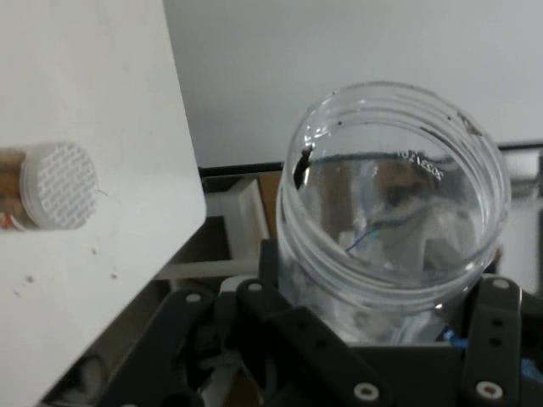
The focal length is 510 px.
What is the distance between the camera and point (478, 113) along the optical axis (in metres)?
1.03

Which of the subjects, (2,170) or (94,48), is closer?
(2,170)

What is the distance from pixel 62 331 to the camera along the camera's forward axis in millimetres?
527

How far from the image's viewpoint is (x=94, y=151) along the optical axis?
594 millimetres

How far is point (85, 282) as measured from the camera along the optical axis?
22.25 inches

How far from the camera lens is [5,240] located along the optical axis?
18.35 inches

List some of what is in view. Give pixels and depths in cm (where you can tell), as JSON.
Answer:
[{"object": "clear plastic jar", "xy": [394, 228]}, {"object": "desk", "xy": [93, 85], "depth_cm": 59.9}, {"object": "spice jar", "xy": [56, 186], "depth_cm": 36.3}]

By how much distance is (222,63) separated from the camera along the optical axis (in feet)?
3.67

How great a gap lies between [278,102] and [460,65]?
14.76 inches

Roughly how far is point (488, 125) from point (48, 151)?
2.981 feet

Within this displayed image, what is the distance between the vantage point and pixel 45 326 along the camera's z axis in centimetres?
50.5

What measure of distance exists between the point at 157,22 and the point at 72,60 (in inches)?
8.55

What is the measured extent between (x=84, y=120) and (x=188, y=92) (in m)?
0.62

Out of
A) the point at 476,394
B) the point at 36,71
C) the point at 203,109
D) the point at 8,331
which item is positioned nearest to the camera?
the point at 476,394

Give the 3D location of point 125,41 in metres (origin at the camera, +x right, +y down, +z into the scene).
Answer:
(-0.189, -0.209, 0.668)

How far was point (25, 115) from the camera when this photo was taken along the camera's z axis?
1.632 ft

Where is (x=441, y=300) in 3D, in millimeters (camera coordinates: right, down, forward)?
(48, 28, 147)

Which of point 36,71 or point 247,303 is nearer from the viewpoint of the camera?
point 247,303
